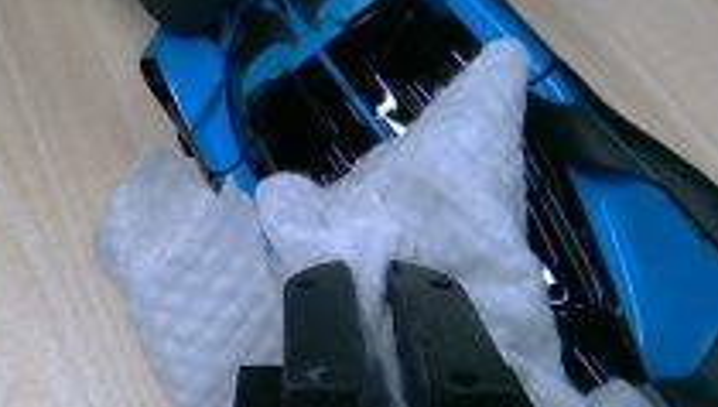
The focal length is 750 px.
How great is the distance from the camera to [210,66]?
0.539ft

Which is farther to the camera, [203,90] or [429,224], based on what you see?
[203,90]

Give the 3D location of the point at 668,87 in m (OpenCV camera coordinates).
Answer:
(0.074, -0.028, 0.189)

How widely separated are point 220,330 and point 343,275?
0.059ft

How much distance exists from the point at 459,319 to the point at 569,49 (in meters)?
0.131

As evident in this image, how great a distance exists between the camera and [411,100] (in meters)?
0.155

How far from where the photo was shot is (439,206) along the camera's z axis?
10.0cm

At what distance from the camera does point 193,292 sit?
0.314 ft

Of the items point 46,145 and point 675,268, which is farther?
point 46,145

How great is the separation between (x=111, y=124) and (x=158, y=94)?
0.77 inches

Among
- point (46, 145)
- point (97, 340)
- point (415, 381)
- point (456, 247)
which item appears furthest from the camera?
point (46, 145)

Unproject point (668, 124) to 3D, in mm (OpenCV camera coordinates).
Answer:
(71, -18, 182)

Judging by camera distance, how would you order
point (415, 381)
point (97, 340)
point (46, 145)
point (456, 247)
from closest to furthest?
point (415, 381) < point (456, 247) < point (97, 340) < point (46, 145)

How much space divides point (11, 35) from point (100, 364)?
0.106m

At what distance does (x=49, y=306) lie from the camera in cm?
15.0

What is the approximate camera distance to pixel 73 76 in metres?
0.191

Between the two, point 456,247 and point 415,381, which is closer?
point 415,381

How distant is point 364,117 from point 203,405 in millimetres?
76

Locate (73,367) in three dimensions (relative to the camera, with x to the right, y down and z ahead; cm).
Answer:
(-5.7, 3.3, 14.2)

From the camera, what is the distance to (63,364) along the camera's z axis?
0.466 feet

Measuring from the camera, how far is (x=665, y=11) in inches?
8.10

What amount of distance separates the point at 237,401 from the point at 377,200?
38 mm

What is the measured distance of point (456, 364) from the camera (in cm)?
7.5
